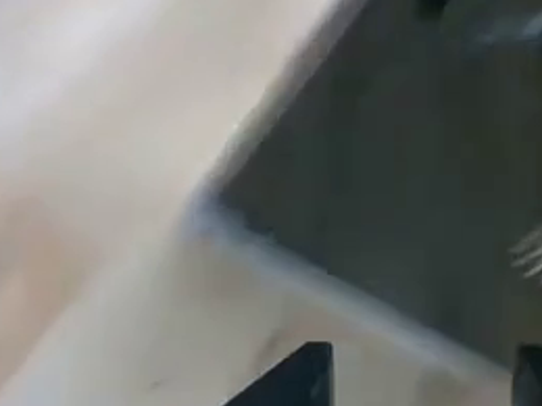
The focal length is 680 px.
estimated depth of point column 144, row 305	167 mm.
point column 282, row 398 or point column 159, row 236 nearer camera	Point column 282, row 398.
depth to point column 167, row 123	196 mm.
